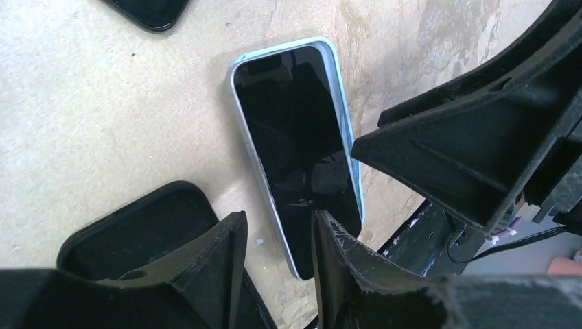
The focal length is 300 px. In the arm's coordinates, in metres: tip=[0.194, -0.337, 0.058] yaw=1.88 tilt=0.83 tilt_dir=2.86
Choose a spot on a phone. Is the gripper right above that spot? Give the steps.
Phone: pixel (285, 79)
Spot straight below the gripper: (242, 194)
Error right in the image ≈ 0.023 m
Error up in the image ≈ 0.072 m
Image right, in the arm's axes = (cos(yaw), sin(yaw)) = (cos(1.88), sin(1.88)) = (-0.304, 0.953)
Image up, in the arm's axes = (-sin(yaw), cos(yaw)) = (-0.953, -0.304)
Move = error right × image right + error up × image up = 0.023 × (-0.304, 0.953) + 0.072 × (-0.953, -0.304) = (-0.076, 0.000) m
New position = tip + move = (0.194, -0.337) + (-0.076, 0.000) = (0.118, -0.337) m
Length of the move = √((-0.076)² + 0.000²) = 0.076 m
Lined up (within 0.02 m)? 0.076 ≥ 0.02, so no
